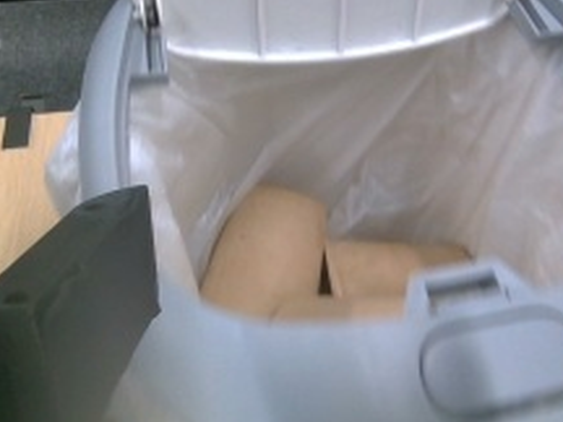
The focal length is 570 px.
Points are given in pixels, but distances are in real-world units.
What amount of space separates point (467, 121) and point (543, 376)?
0.174m

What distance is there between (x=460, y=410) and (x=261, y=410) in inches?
1.76

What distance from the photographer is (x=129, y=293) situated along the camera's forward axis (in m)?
0.079

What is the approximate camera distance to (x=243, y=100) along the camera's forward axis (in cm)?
26.5

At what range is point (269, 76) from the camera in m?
0.251

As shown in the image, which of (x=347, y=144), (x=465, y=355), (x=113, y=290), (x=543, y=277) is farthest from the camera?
(x=347, y=144)

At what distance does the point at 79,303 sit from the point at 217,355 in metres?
0.073

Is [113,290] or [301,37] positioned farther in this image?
[301,37]

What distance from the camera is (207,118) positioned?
0.257 m

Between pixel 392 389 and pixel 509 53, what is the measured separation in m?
0.171

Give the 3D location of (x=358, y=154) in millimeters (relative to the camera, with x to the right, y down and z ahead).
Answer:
(44, -32, 319)

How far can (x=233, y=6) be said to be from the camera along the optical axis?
0.210 m

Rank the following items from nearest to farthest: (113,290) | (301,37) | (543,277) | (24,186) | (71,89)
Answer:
(113,290)
(301,37)
(543,277)
(24,186)
(71,89)

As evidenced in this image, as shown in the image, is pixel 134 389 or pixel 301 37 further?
pixel 301 37

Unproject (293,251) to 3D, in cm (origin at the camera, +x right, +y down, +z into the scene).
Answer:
(0.7, 2.2, 32.1)

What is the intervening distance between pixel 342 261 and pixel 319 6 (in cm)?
16.6

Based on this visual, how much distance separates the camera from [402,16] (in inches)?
8.94

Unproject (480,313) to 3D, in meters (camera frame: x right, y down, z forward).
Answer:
(0.049, 0.025, 0.137)

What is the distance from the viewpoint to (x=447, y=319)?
136mm

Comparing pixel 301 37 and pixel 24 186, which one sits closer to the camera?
pixel 301 37

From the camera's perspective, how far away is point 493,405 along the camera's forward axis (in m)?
0.128

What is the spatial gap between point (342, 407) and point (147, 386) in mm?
45

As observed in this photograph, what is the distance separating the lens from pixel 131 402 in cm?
14.7
